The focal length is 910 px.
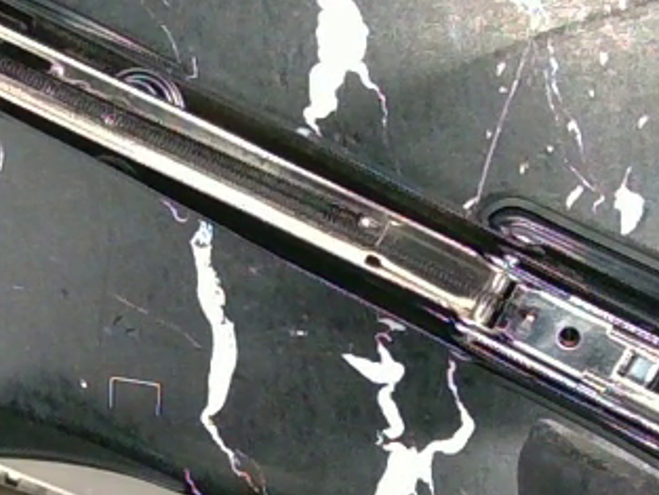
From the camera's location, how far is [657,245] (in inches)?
7.56

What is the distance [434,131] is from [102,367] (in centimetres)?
9.5

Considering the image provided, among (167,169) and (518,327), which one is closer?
(518,327)

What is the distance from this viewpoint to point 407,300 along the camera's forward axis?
0.18m

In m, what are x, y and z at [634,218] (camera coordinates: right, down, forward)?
(0.062, -0.006, 0.192)

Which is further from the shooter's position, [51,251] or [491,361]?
[51,251]

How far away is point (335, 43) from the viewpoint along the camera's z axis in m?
0.20

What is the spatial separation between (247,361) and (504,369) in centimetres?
6.1

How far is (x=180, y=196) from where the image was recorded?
0.20 meters

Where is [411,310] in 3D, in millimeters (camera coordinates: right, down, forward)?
(16, 13, 184)

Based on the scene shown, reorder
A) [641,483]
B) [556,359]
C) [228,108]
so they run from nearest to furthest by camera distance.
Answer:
[641,483], [556,359], [228,108]

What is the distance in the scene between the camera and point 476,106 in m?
0.19

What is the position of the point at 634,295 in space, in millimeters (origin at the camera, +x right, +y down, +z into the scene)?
(57, 9, 176)

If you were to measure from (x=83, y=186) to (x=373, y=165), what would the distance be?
67 millimetres

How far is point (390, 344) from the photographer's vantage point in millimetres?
204

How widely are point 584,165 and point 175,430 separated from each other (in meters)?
0.11

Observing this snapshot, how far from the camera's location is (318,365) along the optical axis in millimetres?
207

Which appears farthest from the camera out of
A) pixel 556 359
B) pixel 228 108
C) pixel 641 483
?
pixel 228 108

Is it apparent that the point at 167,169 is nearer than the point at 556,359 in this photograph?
No

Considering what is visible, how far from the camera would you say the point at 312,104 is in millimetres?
198

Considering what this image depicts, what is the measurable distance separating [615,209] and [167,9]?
10.3 cm

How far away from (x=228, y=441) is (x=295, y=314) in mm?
36

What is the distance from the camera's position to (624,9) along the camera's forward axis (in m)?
0.19
